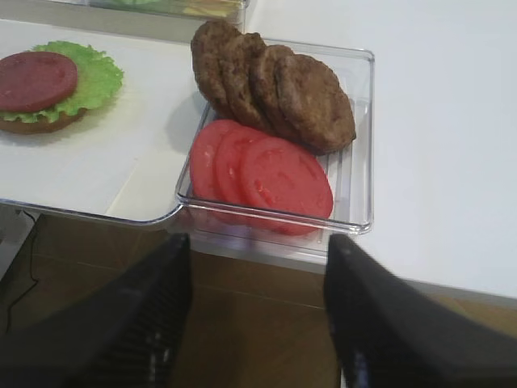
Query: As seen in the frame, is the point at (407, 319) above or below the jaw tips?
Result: below
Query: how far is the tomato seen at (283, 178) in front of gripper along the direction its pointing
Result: 169 millimetres
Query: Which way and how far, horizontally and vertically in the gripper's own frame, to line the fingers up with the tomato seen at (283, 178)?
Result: right 18 millimetres / down 37 millimetres
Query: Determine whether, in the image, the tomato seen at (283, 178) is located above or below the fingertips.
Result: above
